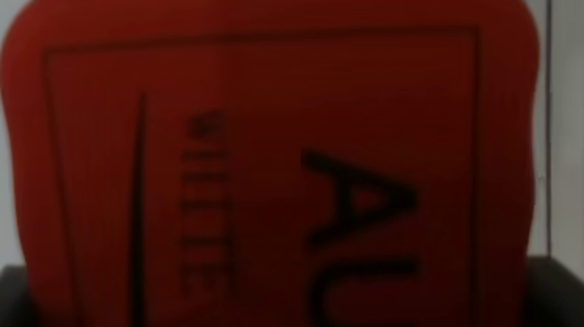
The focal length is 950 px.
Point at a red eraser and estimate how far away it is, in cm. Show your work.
Location: (266, 193)
Edge pixels: (14, 190), (533, 190)
Apparent span = 533 - 14 = 519 px
Real span ≈ 4.9 cm
Distance = focal length × real span / apparent span = 950 × 4.9 / 519 = 9.0 cm
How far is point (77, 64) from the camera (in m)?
0.087
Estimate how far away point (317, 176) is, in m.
0.090
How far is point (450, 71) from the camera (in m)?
0.087
